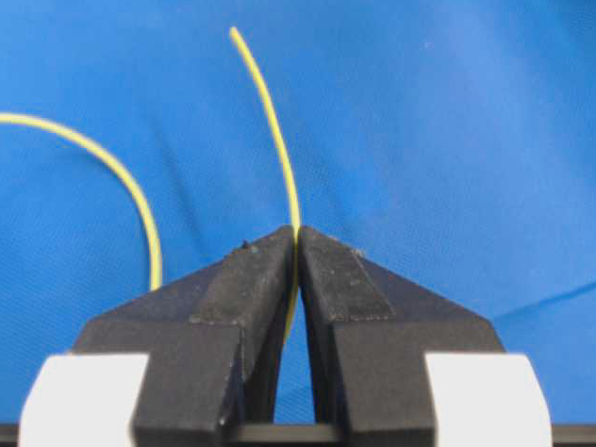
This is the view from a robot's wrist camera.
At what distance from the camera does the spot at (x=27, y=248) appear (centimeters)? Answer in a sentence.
The depth of the spot at (x=27, y=248) is 21.1 cm.
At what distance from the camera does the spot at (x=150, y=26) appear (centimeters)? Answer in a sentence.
The depth of the spot at (x=150, y=26) is 23.4 cm.
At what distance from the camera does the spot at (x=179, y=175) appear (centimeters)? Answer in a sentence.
The depth of the spot at (x=179, y=175) is 22.6 cm.
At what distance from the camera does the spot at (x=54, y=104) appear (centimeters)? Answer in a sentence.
The depth of the spot at (x=54, y=104) is 22.4 cm.
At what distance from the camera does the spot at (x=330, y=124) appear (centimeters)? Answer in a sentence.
The depth of the spot at (x=330, y=124) is 24.1 cm.
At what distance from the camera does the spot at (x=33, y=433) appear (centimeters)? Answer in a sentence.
The depth of the spot at (x=33, y=433) is 6.3 cm.
